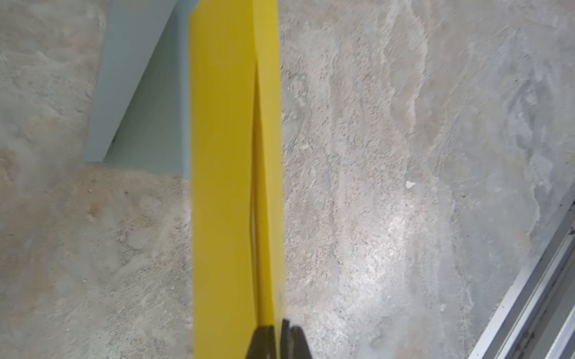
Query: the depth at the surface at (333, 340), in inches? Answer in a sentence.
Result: From the lens, the surface at (333, 340) is about 9.5 in away.
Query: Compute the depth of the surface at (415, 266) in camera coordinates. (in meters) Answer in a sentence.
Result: In camera coordinates, the surface at (415, 266) has a depth of 0.249 m.
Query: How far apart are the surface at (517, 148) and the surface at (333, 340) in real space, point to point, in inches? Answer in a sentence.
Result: The vector from the surface at (517, 148) to the surface at (333, 340) has a length of 7.3 in.
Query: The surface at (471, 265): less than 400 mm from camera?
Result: yes
